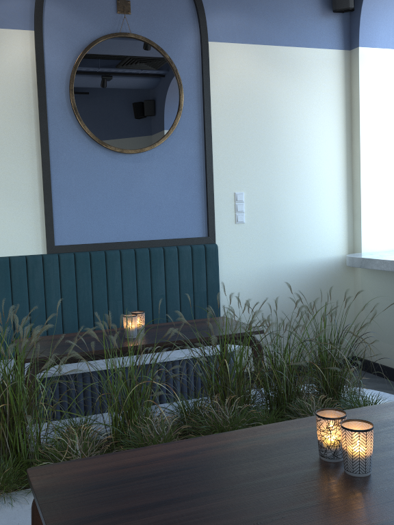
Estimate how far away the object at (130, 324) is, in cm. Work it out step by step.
Edge pixels: (130, 313), (132, 339)
Actual size ≈ 13.7 cm
Apparent size = √((132 - 130)² + (339 - 313)²) = 26 px
Focal length ≈ 610 px
Distance = focal length · actual size / apparent size = 610 · 13.7 / 26 = 321.4 cm
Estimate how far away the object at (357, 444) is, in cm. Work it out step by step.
Edge pixels: (357, 419), (357, 477)
Actual size ≈ 14.2 cm
Apparent size = 477 - 419 = 58 px
Distance = focal length · actual size / apparent size = 610 · 14.2 / 58 = 149.3 cm
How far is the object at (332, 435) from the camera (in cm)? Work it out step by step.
Edge pixels: (331, 408), (327, 461)
Actual size ≈ 13.8 cm
Apparent size = √((331 - 327)² + (461 - 408)²) = 53 px
Distance = focal length · actual size / apparent size = 610 · 13.8 / 53 = 158.8 cm
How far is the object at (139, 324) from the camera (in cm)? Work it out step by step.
Edge pixels: (136, 310), (143, 330)
Actual size ≈ 11.5 cm
Apparent size = √((143 - 136)² + (330 - 310)²) = 21 px
Distance = focal length · actual size / apparent size = 610 · 11.5 / 21 = 334.0 cm
